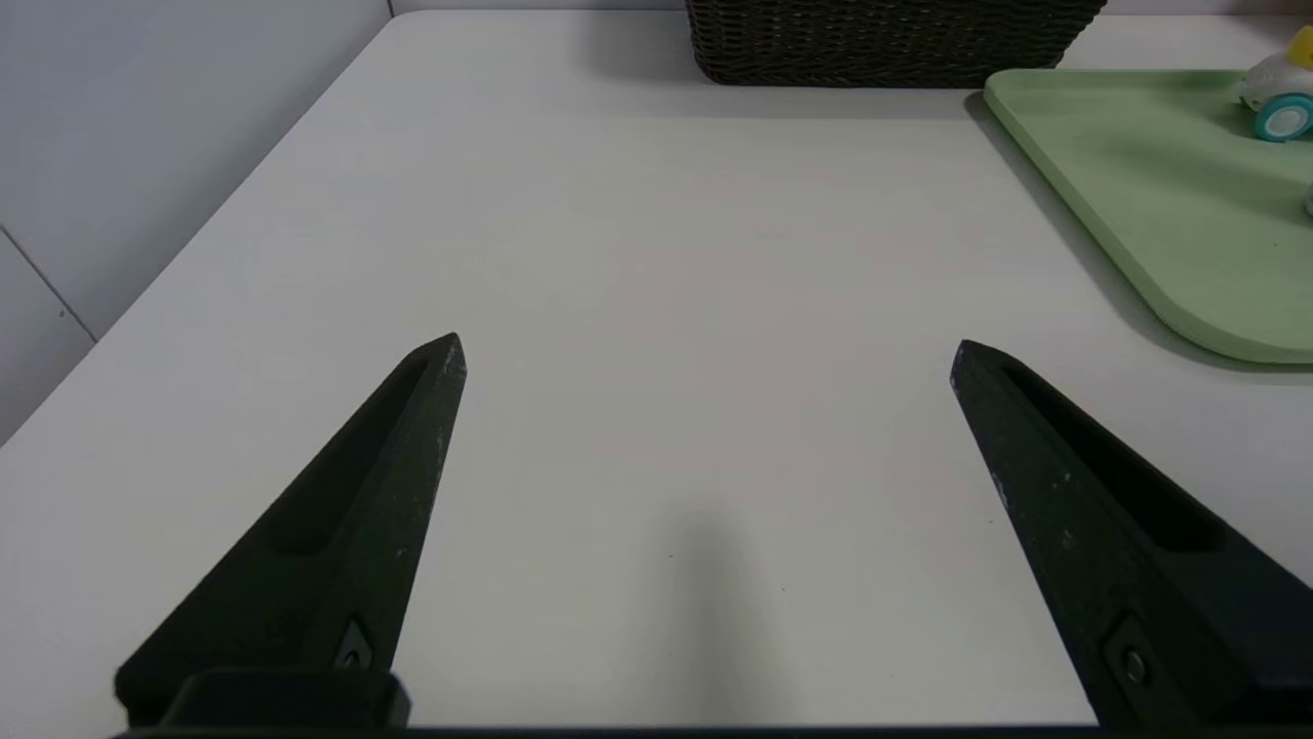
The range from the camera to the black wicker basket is 41.1 centimeters.
